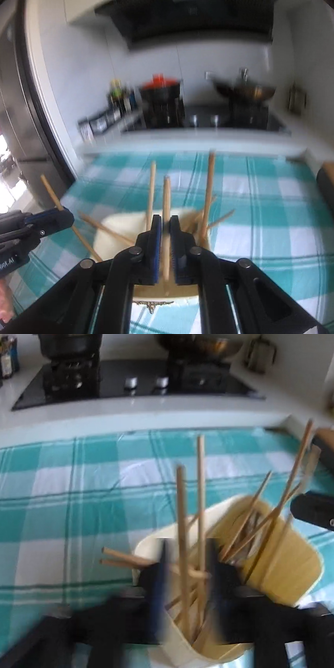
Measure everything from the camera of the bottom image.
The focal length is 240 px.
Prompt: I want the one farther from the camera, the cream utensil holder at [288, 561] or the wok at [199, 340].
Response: wok

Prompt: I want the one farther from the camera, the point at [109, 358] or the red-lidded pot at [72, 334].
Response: point at [109, 358]

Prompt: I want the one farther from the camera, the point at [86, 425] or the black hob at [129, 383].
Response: black hob at [129, 383]

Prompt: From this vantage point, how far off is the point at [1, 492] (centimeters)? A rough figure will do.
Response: 39

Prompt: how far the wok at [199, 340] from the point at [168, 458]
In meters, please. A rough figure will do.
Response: 0.39

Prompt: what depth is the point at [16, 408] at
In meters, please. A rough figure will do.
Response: 0.50

